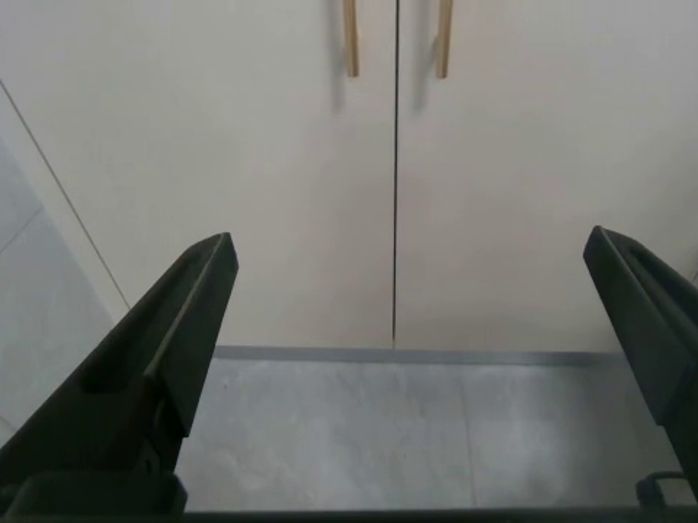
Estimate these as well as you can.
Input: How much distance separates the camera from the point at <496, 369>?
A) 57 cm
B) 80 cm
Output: B
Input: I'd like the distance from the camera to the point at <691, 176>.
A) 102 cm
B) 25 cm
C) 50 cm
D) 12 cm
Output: C
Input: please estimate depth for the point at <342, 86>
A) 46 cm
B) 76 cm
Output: A
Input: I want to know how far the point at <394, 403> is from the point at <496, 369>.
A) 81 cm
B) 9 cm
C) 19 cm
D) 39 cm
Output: C
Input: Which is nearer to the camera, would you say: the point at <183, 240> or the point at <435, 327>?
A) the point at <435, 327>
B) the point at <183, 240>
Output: B
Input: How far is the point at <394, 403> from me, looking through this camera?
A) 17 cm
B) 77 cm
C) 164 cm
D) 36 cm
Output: B
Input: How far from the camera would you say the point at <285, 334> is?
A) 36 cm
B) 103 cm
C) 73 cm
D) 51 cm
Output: C
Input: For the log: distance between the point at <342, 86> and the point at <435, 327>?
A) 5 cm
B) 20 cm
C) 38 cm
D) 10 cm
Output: C
